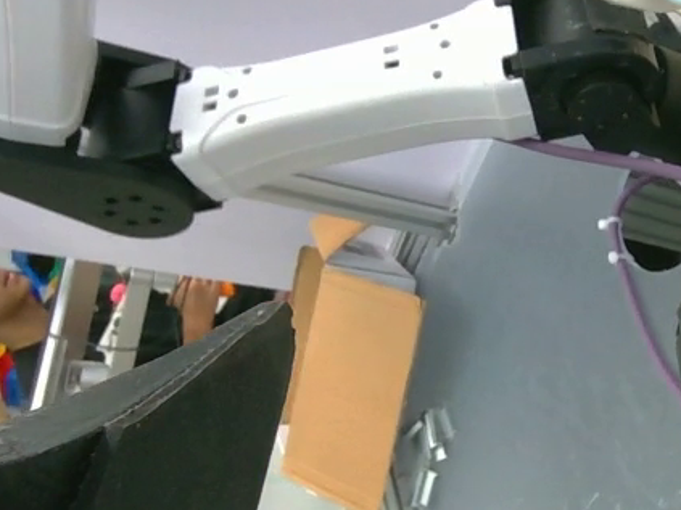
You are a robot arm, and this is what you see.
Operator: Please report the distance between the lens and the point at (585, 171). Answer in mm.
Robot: 518 millimeters
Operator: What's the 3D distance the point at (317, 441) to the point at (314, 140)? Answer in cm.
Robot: 41.5 centimeters
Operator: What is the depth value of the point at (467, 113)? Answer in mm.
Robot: 361 millimeters
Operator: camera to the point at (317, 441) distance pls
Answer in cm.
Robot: 72.5 centimeters
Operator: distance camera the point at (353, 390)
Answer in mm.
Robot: 706 millimeters
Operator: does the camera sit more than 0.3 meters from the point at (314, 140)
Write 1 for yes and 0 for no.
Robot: 1
